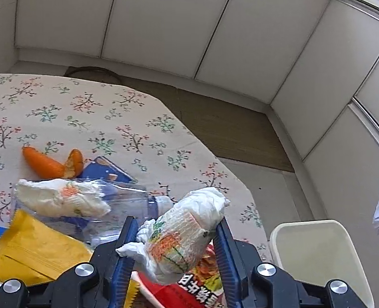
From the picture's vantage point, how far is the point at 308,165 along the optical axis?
0.842m

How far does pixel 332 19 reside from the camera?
0.765 m

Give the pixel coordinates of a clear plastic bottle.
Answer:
[121, 209]

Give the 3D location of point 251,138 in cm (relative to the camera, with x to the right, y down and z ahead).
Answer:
(26.0, -6.5, 100.9)

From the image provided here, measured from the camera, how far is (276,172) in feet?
3.001

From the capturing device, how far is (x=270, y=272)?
0.072m

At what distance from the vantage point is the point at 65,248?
0.575 ft

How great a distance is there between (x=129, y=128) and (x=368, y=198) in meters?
0.662

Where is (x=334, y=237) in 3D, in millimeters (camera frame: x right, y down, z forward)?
(295, 163, 416)

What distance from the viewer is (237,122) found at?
1.052 meters

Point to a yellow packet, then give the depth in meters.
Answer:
(33,254), 0.159 meters

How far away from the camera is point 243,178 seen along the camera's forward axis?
2.686 feet

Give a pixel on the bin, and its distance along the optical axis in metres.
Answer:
(321, 254), 0.439 metres

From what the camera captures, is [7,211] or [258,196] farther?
[258,196]

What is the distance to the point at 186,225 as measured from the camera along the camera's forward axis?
0.105 meters

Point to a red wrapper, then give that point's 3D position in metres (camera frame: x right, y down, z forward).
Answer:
(193,298), at (0.005, 0.130, 0.196)

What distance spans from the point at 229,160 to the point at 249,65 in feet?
1.436

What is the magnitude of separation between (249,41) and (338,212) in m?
0.715

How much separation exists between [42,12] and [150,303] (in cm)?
99.3

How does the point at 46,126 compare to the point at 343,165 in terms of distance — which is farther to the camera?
the point at 343,165
